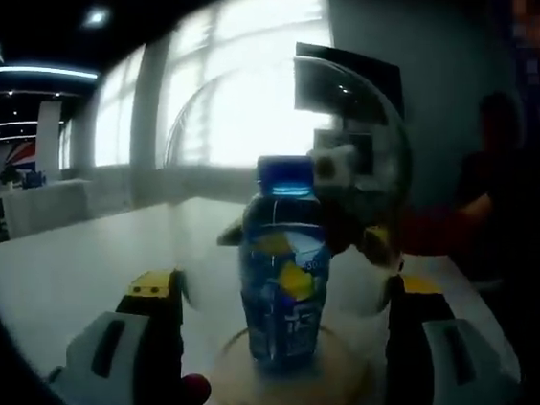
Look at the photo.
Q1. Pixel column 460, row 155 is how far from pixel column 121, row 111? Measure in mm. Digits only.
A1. 3645

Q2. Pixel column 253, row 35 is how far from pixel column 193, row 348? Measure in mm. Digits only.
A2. 1868

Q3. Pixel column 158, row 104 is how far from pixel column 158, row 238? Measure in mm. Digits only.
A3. 1856

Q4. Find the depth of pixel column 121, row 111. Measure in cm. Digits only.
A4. 209.0

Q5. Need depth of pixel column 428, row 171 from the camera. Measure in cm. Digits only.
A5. 90.1

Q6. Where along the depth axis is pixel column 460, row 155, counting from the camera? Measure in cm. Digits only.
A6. 77.2

